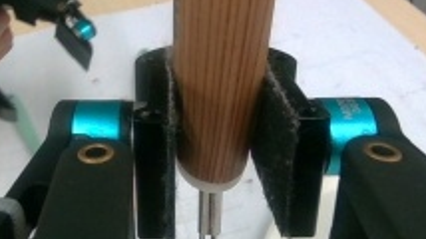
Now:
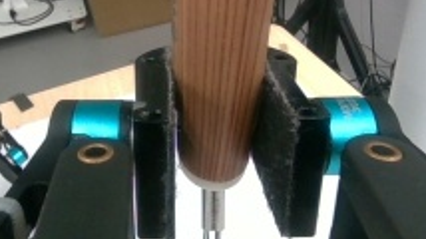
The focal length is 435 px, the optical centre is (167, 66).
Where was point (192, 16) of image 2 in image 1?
moved
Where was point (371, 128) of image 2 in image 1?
on the gripper
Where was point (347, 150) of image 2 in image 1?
on the gripper
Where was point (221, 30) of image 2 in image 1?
moved
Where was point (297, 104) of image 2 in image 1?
on the gripper
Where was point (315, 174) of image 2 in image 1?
on the gripper
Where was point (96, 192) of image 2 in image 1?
on the gripper
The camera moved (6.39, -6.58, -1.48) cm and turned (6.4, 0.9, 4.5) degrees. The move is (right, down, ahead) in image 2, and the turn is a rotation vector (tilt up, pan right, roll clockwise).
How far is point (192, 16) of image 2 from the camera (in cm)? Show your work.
In image 1: it moved, so can't triangulate
Depth by eye ≈ 8.2 cm
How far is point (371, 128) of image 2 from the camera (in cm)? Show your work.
In image 1: it moves with the camera, so can't triangulate
Depth by eye ≈ 7.8 cm
